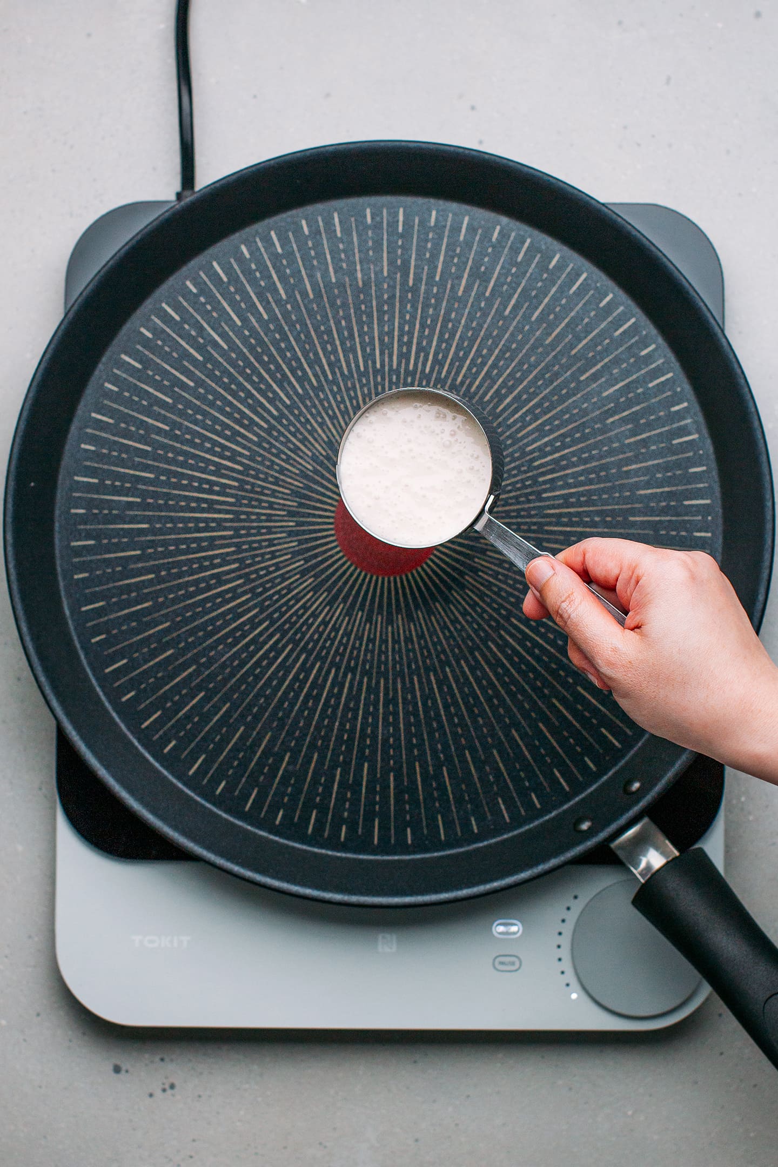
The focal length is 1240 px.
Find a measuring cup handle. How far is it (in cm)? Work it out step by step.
Pixel: (527, 555)
Opposite edges: (477, 521), (625, 618)
Size in the image = sqrt((625 - 477)**2 + (618 - 521)**2) = 177 px
Actual size ~ 6.6 cm
Depth = focal length * actual size / size in the image = 1240 * 6.6 / 177 = 46.2 cm
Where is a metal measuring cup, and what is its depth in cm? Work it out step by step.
Pixel: (493, 494)
Opposite edges: (373, 400), (623, 624)
Size in the image = sqrt((623 - 373)**2 + (624 - 400)**2) = 336 px
Actual size ~ 12.5 cm
Depth = focal length * actual size / size in the image = 1240 * 12.5 / 336 = 46.1 cm
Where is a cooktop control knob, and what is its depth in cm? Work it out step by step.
Pixel: (628, 957)
Opposite edges: (588, 902), (669, 1012)
Size in the image = sqrt((669 - 588)**2 + (1012 - 902)**2) = 137 px
Actual size ~ 5.6 cm
Depth = focal length * actual size / size in the image = 1240 * 5.6 / 137 = 50.7 cm
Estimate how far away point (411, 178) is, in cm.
50.8
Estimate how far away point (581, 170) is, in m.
0.571
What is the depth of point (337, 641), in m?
0.491
